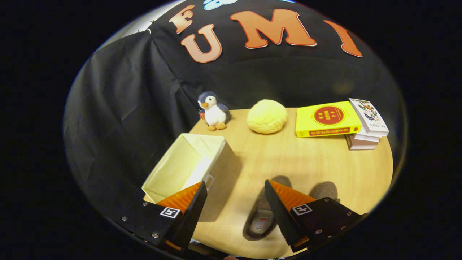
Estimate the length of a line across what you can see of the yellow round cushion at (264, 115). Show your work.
Physical span ≈ 15.5 cm
Opposite edges: (248, 112), (286, 121)
Apparent span = √((286 - 248)² + (121 - 112)²) = 39 px
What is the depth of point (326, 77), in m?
0.380
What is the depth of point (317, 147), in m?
0.350
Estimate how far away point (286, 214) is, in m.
0.065
